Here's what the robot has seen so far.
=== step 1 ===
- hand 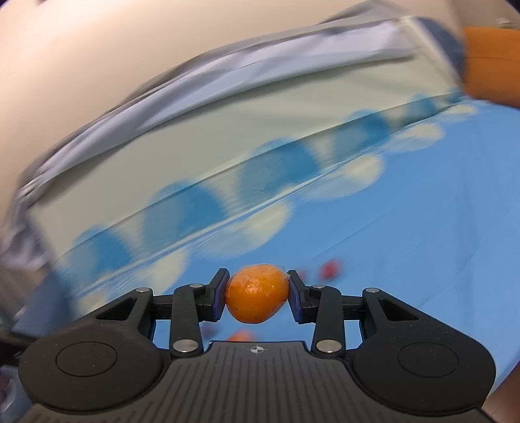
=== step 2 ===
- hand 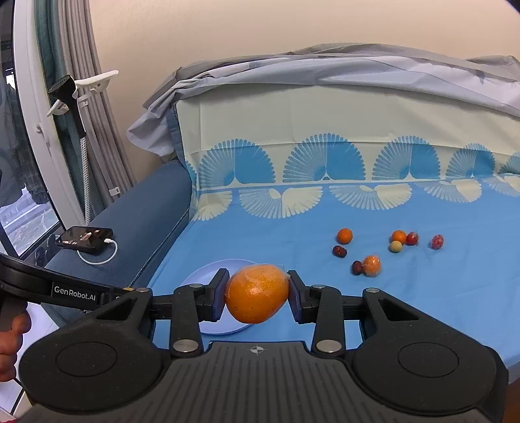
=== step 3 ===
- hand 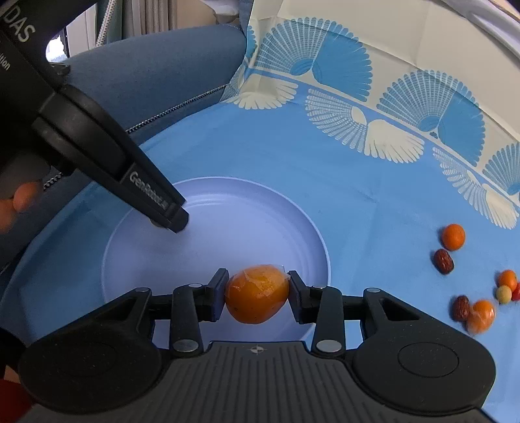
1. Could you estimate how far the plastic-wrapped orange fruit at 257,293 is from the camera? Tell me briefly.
115 millimeters from the camera.
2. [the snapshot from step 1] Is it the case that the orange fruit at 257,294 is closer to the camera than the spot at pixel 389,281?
Yes
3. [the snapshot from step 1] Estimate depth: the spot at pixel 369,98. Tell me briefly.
639 millimeters.
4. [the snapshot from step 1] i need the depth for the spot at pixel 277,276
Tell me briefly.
124 millimeters from the camera.
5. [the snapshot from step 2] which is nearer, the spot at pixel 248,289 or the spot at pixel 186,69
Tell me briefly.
I'd say the spot at pixel 248,289.
